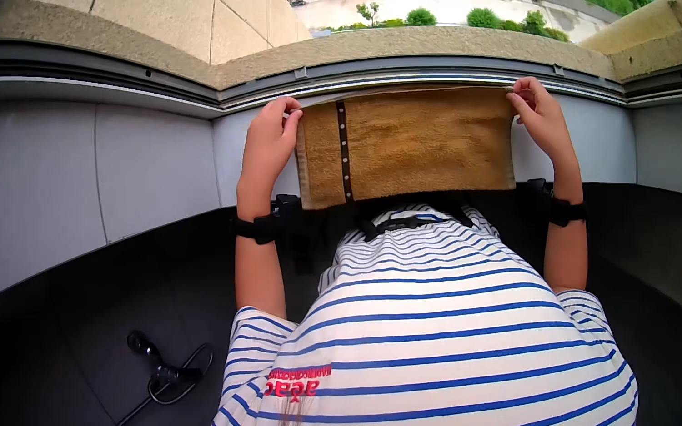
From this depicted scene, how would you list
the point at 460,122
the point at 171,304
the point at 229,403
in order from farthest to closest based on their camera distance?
the point at 171,304 > the point at 460,122 > the point at 229,403

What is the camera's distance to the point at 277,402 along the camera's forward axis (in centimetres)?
16.7

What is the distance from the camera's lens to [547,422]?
9.9 cm

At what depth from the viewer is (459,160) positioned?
1.259 feet

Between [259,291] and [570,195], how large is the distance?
44.3 centimetres

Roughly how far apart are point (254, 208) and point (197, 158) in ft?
0.53

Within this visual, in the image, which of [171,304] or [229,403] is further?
[171,304]

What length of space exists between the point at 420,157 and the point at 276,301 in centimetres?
29.0

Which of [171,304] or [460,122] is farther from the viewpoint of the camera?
[171,304]

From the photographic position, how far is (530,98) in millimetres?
308

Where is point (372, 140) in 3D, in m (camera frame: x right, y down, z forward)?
(0.046, -0.108, 0.405)

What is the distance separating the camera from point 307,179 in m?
0.43

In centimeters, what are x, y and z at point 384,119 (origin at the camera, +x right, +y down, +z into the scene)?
(6.3, -14.0, 39.7)

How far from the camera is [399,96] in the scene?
383 millimetres

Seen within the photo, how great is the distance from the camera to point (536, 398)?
115mm

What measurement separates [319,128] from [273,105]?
0.09 meters

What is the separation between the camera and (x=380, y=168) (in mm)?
401

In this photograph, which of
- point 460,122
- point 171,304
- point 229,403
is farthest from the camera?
point 171,304

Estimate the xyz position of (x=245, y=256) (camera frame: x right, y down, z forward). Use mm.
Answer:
(-128, 56, 358)

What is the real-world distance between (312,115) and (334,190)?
122 mm

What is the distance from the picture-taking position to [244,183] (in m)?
0.35

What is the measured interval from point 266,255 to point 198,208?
0.496ft
